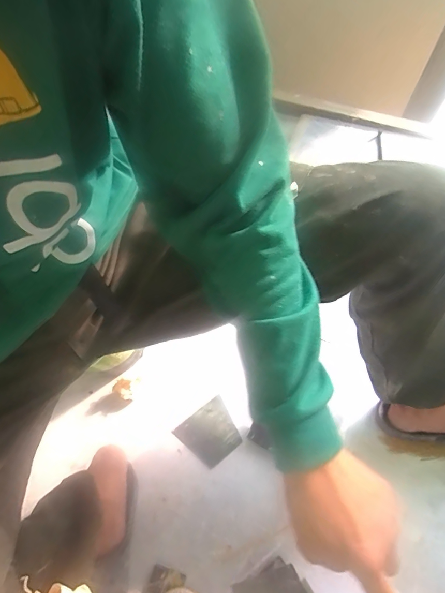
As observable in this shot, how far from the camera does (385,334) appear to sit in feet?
1.648

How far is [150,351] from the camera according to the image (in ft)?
2.443

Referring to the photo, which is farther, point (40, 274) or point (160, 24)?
point (40, 274)

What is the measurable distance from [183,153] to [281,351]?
0.560 ft

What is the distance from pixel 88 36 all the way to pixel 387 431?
0.699 meters

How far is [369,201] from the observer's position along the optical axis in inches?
13.75

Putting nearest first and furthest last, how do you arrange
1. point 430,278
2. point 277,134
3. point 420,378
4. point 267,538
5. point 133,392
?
point 277,134 → point 430,278 → point 420,378 → point 267,538 → point 133,392

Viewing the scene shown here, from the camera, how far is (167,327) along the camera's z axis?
46.9cm

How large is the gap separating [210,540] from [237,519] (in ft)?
0.178

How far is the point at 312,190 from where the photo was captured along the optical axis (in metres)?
0.362

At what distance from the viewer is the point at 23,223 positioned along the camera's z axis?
9.93 inches

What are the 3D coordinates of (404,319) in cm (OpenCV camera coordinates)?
(23.2, 2.9, 46.4)

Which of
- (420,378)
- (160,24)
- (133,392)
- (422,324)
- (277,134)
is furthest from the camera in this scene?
(133,392)

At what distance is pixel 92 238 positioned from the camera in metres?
0.359

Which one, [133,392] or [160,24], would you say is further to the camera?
[133,392]

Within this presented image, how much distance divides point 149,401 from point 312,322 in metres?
0.490

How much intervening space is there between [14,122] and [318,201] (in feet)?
0.863

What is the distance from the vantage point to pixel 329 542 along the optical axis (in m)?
0.279

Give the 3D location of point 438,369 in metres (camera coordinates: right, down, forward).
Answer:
(0.311, 0.105, 0.525)

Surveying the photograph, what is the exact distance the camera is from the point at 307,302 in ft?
1.031

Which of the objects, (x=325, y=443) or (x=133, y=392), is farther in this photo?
(x=133, y=392)

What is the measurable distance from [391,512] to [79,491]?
377mm

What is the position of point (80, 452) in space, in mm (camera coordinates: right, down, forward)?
(-254, 280, 654)
